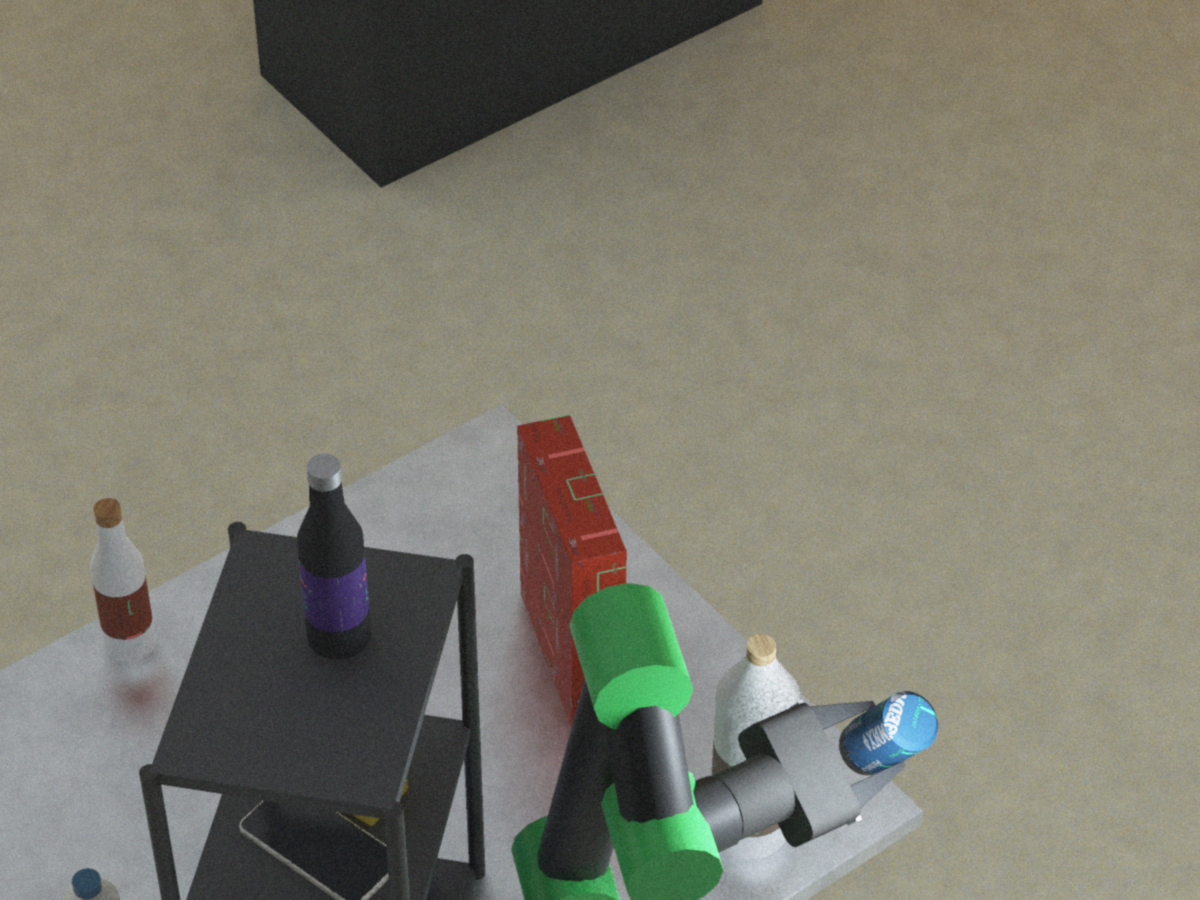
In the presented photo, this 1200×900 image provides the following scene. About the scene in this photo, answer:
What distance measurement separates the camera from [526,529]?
10.950ft

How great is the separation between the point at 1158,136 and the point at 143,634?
2.45m

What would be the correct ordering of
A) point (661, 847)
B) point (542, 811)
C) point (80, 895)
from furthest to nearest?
1. point (542, 811)
2. point (80, 895)
3. point (661, 847)

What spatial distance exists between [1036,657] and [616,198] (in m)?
1.19

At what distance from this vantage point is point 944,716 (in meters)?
4.26

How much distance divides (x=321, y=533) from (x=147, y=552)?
1896 millimetres

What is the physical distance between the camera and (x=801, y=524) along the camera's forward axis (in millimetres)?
4513

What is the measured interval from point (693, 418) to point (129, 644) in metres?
1.50

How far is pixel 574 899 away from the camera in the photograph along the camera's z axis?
295.6 centimetres

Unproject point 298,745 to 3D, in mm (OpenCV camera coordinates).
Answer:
(-273, 268, 2664)

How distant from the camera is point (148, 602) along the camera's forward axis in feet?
11.01

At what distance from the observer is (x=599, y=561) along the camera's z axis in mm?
3129

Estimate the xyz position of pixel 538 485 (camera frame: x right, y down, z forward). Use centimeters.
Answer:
(-6.7, 3.9, 321.0)

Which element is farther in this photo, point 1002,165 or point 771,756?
point 1002,165

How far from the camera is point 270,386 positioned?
15.456 ft

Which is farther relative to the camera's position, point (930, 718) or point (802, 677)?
point (802, 677)

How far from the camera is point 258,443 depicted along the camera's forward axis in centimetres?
462.4
